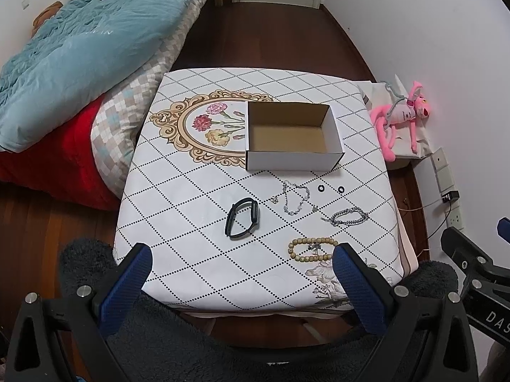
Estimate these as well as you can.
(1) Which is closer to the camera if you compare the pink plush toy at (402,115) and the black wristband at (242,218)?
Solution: black wristband
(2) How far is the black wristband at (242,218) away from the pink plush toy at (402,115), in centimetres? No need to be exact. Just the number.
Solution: 86
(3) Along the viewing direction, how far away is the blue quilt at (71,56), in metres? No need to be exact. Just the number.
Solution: 0.37
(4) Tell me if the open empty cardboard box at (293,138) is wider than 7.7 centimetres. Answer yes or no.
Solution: Yes.
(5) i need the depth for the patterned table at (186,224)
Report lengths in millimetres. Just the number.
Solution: 385
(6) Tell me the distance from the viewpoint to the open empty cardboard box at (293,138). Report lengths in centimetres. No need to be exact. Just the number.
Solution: 46
